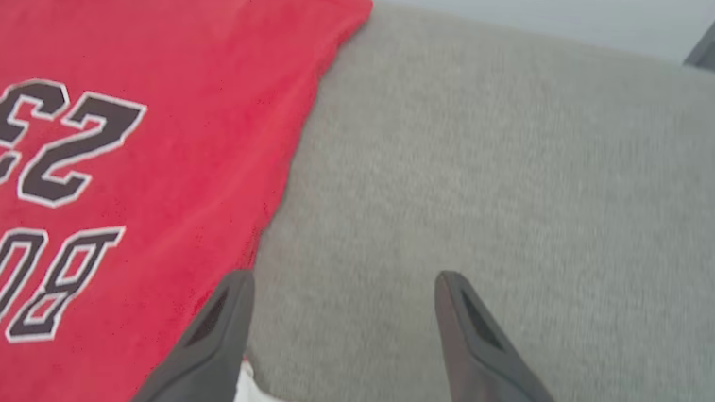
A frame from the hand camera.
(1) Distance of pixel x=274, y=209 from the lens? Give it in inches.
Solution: around 10 inches
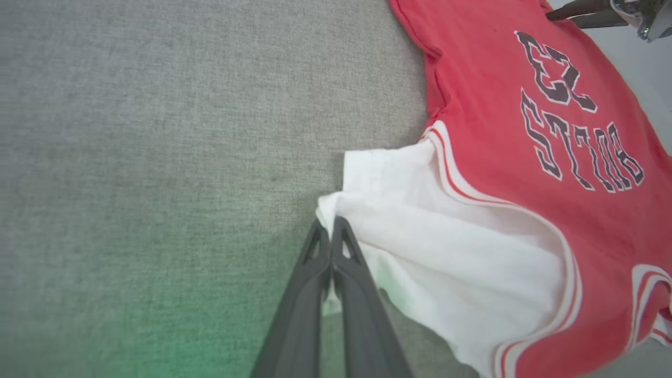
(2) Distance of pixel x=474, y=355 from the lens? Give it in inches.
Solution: around 5 inches
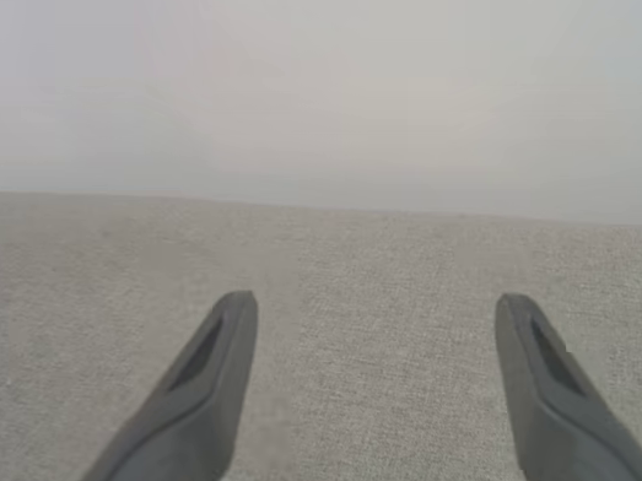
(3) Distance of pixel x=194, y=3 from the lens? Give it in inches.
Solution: around 20 inches
